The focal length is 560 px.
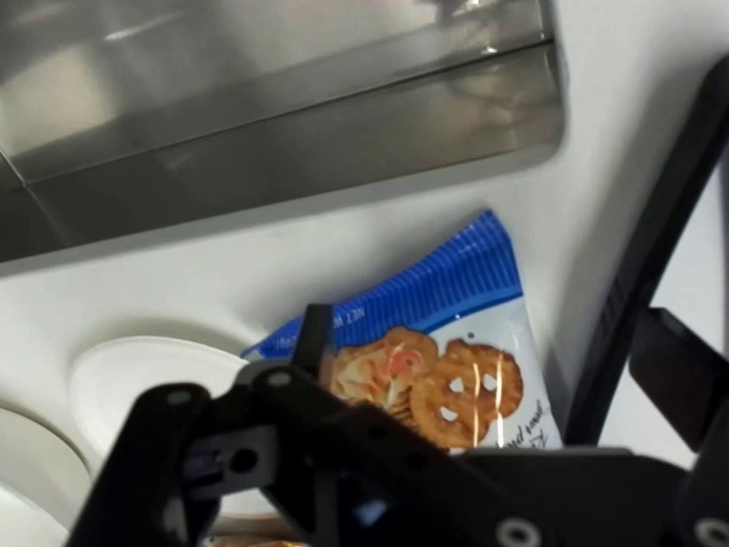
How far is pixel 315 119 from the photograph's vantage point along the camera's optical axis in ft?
1.238

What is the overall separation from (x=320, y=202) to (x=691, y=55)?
5.26 inches

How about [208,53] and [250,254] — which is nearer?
[250,254]

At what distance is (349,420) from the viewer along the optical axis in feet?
0.308

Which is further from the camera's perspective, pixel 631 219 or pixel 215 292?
pixel 215 292

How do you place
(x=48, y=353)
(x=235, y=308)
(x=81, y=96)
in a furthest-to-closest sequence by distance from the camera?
(x=81, y=96), (x=48, y=353), (x=235, y=308)

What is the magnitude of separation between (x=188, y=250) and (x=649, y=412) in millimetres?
216

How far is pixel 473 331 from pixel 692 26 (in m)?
0.114

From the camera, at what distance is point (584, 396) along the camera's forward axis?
0.720ft

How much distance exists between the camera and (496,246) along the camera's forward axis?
0.660ft

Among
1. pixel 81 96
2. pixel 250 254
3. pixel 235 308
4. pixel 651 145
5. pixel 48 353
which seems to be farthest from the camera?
pixel 81 96

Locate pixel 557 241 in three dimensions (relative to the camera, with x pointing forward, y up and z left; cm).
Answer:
(20.4, 1.2, -7.1)

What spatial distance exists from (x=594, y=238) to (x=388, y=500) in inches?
5.95

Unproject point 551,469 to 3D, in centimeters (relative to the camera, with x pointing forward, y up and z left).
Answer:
(9.1, -3.2, -3.1)

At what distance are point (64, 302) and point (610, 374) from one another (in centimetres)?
25.6

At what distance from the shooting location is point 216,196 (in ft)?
1.335

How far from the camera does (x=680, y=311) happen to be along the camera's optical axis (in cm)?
21.2

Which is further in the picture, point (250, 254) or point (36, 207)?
point (36, 207)

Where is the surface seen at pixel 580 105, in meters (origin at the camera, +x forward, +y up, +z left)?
(0.176, 0.053, -0.069)

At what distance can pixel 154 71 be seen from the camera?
39.0 cm

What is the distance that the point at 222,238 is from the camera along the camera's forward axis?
237mm

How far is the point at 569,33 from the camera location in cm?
16.5

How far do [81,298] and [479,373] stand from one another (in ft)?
0.654
